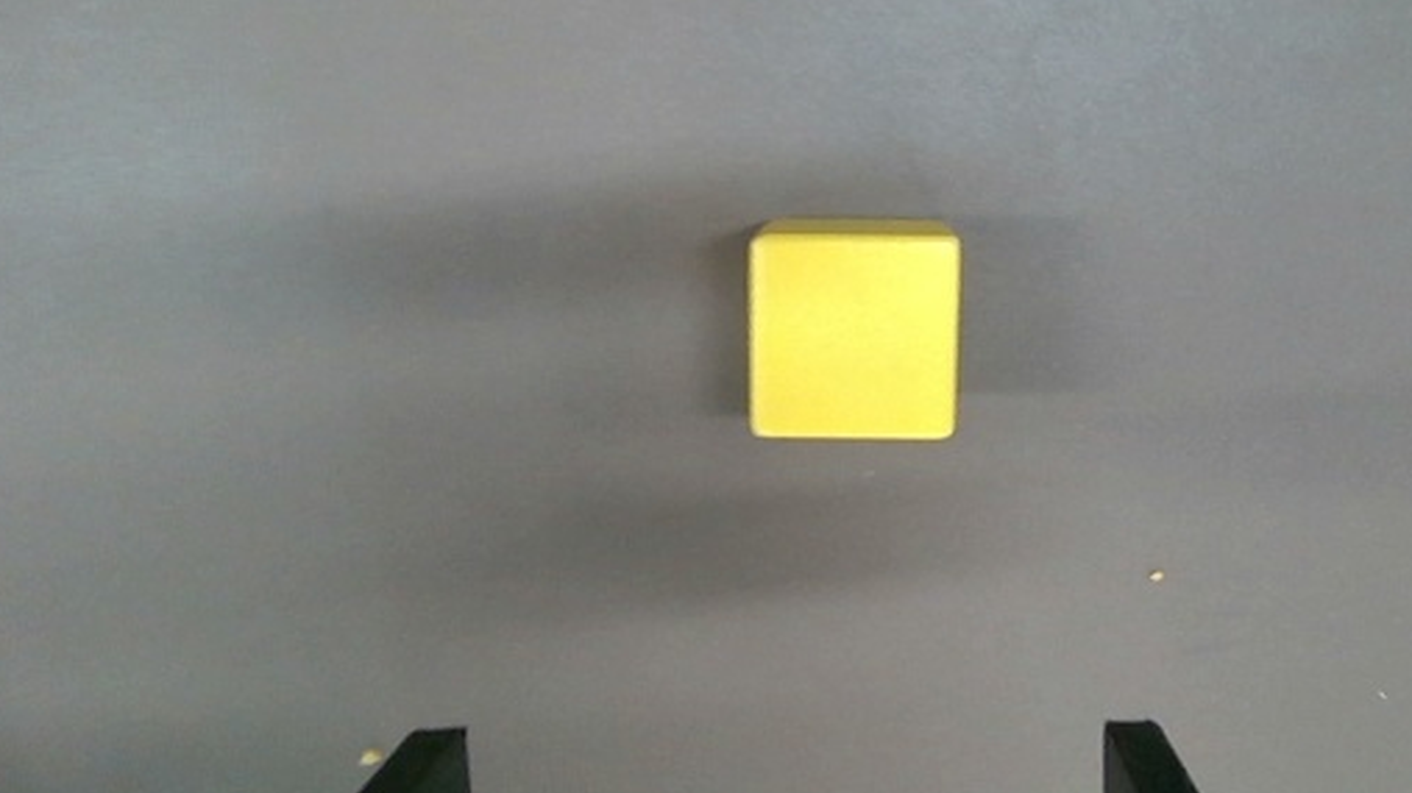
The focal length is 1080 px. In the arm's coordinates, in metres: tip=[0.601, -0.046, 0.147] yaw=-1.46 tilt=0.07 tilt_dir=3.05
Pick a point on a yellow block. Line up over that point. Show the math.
Yellow block: at (848, 293)
Where the gripper would land: (824, 461)
Gap right in the image ≈ 0.008 m
Gap up in the image ≈ 0.054 m
Image right, in the arm's axes = (cos(yaw), sin(yaw)) = (cos(-1.46), sin(-1.46)) = (0.111, -0.994)
Image up, in the arm's axes = (-sin(yaw), cos(yaw)) = (0.994, 0.111)
Move = gap right × image right + gap up × image up = 0.008 × (0.111, -0.994) + 0.054 × (0.994, 0.111) = (0.055, -0.002) m
Target = tip + move = (0.601, -0.046) + (0.055, -0.002) = (0.656, -0.048) m
Length of the move = √(0.055² + (-0.002)²) = 0.055 m
Lined up already (within 0.02 m)? 0.055 ≥ 0.02, so no
